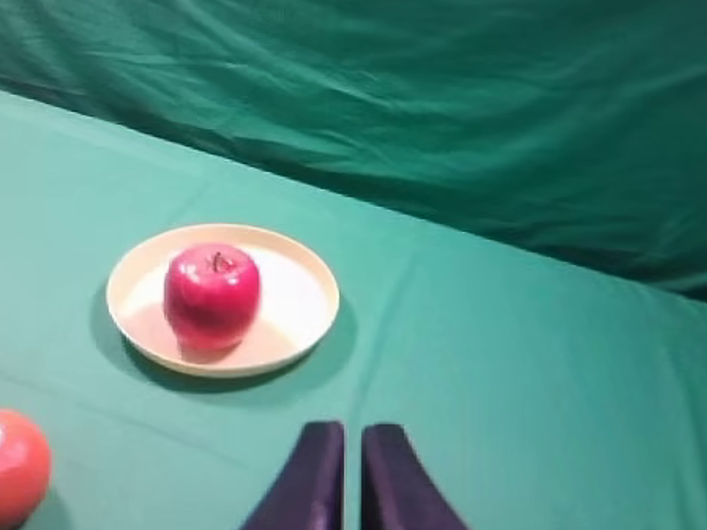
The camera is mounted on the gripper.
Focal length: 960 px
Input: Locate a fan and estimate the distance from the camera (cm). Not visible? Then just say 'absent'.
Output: absent
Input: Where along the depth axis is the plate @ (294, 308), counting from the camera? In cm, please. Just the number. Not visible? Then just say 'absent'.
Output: 65.0
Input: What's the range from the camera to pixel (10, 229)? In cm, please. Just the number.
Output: 67.4
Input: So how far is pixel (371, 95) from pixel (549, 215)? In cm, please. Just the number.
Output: 16.4
